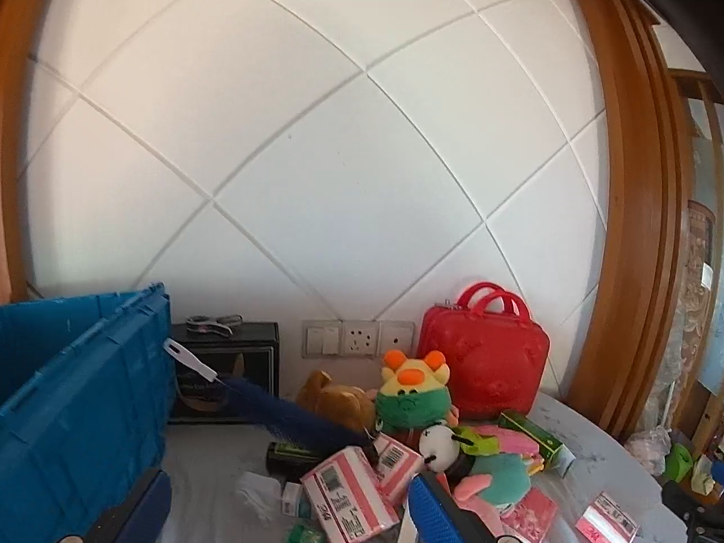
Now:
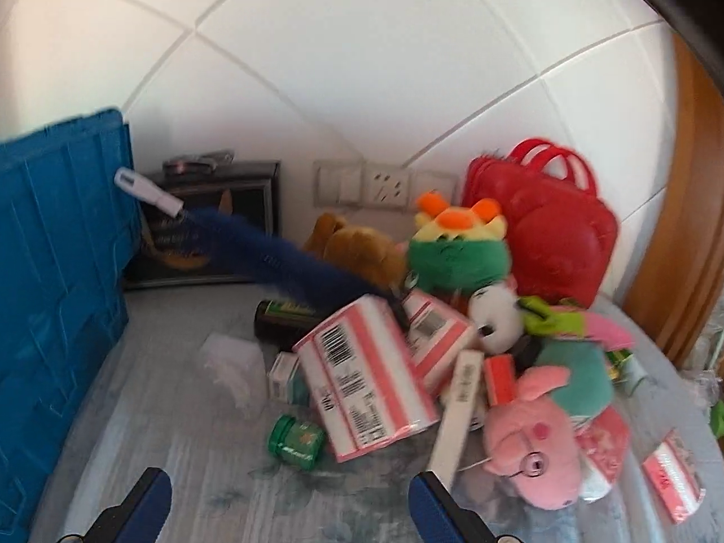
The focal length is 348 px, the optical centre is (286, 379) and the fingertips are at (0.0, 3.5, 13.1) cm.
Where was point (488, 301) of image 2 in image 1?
[431, 438]
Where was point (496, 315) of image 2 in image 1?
[437, 447]
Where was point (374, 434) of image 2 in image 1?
[357, 533]
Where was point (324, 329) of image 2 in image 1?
[321, 469]
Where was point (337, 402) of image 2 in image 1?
[332, 514]
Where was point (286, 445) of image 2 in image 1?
out of view
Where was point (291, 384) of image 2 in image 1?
[297, 504]
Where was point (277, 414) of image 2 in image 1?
[289, 524]
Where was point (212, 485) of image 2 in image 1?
out of view
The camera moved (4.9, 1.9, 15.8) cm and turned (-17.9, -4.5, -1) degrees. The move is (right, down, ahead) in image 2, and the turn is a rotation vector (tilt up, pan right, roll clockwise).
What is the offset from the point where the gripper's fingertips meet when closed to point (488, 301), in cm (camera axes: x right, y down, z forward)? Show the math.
Same point in image 1: (431, 438)
Lens distortion: too large to triangulate
Estimated depth ≈ 28.1 cm
Right of the camera ≈ 19.0 cm
Down from the camera ≈ -7.4 cm
From the fingertips = (right, down, depth) - fingertips = (19.0, -7.4, 28.1) - (0.0, 3.5, 13.1) = (19.0, -10.9, 15.0) cm
Would the fingertips close on that exact spot? no
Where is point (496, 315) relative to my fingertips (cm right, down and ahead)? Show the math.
Same point in image 1: (437, 447)
Lens distortion: too large to triangulate
Estimated depth ≈ 27.6 cm
Right of the camera ≈ 19.5 cm
Down from the camera ≈ -6.0 cm
From the fingertips = (right, down, depth) - fingertips = (19.5, -6.0, 27.6) - (0.0, 3.5, 13.1) = (19.5, -9.5, 14.5) cm
Would the fingertips close on that exact spot? no
